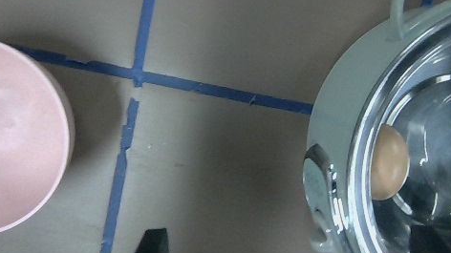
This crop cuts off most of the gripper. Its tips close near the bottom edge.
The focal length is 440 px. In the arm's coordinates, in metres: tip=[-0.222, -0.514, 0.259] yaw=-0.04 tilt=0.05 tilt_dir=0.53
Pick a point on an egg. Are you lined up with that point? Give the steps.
Egg: at (390, 154)
Spot straight below the gripper: (253, 123)
Gap right in the picture ≈ 0.101 m
Gap up in the picture ≈ -0.011 m
Picture right, in the arm's axes = (cos(yaw), sin(yaw)) = (cos(-0.04), sin(-0.04)) = (0.999, -0.040)
Picture up, in the arm's axes = (-sin(yaw), cos(yaw)) = (0.040, 0.999)
Move = gap right × picture right + gap up × picture up = 0.101 × (0.999, -0.040) + (-0.011) × (0.040, 0.999) = (0.100, -0.015) m
Target = tip + move = (-0.222, -0.514) + (0.100, -0.015) = (-0.122, -0.529) m
Distance to move = √(0.100² + (-0.015)²) = 0.101 m
Lined up (within 0.02 m)? 0.101 ≥ 0.02, so no
